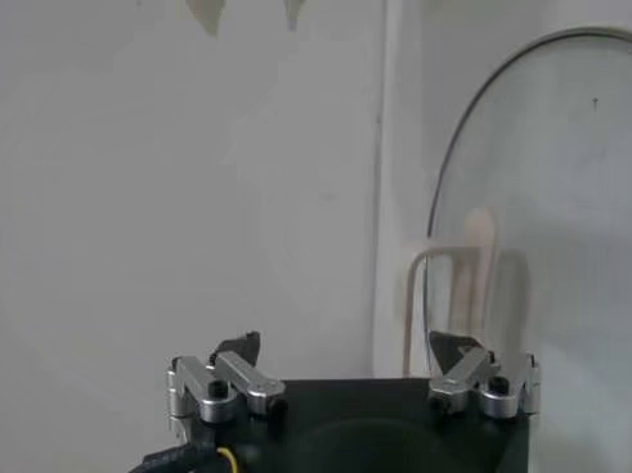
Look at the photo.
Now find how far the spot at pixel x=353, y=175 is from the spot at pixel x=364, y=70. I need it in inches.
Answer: about 5.6 in
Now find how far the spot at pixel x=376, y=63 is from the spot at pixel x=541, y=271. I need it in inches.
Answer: about 17.2 in
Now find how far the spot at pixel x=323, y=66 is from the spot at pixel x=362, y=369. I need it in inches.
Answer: about 17.3 in
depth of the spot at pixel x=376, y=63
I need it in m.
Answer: about 0.567 m
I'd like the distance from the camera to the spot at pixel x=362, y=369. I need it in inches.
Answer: about 25.1 in
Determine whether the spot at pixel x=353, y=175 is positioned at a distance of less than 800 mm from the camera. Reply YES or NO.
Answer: YES
